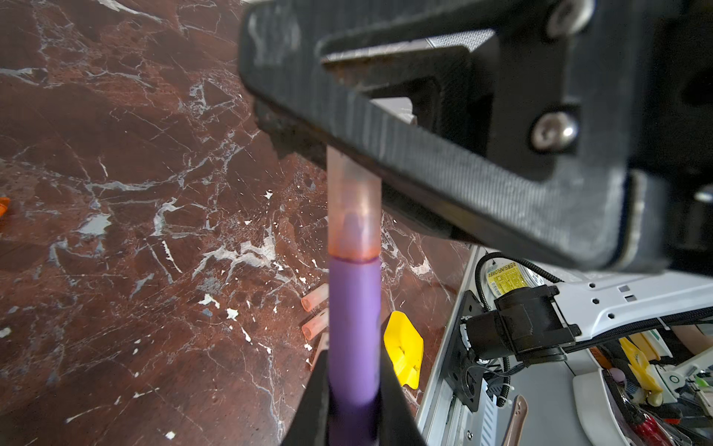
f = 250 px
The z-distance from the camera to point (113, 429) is 15.7 cm.
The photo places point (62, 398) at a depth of 15.0 cm.
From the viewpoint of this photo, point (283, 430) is 21.1 cm away.
